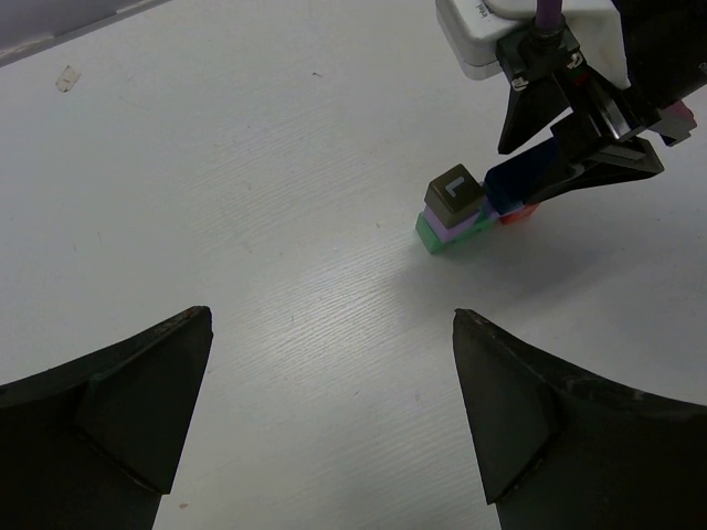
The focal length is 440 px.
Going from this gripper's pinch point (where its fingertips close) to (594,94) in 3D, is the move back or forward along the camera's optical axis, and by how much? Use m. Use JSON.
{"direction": "forward", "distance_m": 0.037}

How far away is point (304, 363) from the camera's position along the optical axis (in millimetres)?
360

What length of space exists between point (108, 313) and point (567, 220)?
41.6 centimetres

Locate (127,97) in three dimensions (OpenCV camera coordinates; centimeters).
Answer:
(-22.6, -17.8, 44.7)

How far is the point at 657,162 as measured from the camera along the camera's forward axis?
0.788ft

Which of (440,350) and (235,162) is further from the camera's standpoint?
(235,162)

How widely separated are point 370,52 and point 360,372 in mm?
323

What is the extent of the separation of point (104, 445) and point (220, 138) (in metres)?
0.386

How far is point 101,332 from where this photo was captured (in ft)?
1.235

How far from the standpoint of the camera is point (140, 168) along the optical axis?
422 mm

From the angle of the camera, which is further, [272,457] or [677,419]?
[272,457]

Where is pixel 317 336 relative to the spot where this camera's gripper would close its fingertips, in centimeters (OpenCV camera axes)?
(-1.8, 4.0, 21.7)

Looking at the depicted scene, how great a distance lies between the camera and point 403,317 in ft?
1.205

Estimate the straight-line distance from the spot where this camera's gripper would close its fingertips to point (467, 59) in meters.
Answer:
0.114

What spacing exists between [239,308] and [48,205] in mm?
222

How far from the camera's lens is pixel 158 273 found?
1.278 ft

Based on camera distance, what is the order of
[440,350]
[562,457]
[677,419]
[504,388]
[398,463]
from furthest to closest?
[440,350] > [398,463] > [504,388] > [562,457] > [677,419]

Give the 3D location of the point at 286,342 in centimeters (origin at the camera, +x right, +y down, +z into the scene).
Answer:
(-4.9, 6.2, 36.6)

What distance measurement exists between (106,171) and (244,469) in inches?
12.17

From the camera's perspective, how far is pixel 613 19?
167mm

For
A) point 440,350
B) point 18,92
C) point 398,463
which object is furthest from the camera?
point 18,92

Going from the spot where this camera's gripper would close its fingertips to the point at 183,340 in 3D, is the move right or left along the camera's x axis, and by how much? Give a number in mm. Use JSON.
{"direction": "left", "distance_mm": 42}

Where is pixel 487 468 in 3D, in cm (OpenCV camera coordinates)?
(3.7, 5.2, 11.3)

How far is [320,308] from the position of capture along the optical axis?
0.373 m

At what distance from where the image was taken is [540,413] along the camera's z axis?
0.270 ft

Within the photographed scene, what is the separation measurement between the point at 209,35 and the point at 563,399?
1.678 feet
